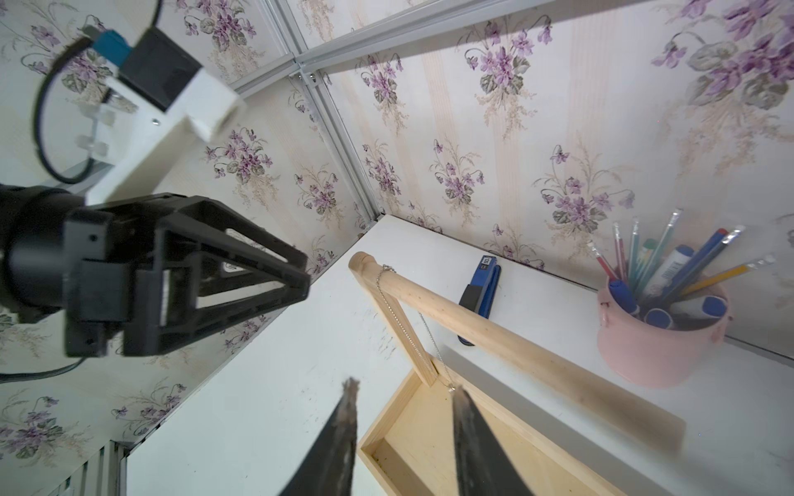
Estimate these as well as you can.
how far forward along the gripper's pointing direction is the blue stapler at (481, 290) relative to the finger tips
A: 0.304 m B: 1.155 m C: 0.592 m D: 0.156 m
A
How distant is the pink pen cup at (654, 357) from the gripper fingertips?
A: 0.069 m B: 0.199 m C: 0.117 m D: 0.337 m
D
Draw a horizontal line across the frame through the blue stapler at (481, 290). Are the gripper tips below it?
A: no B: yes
B
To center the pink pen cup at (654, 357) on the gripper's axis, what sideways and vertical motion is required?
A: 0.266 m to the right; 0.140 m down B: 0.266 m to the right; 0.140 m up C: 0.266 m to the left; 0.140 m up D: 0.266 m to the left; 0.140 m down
A
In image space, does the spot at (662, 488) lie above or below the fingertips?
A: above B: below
B
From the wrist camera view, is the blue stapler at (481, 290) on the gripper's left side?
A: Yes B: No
B
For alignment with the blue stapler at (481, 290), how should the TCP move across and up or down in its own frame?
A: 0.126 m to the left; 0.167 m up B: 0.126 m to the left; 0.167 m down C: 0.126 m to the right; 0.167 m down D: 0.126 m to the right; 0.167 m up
C
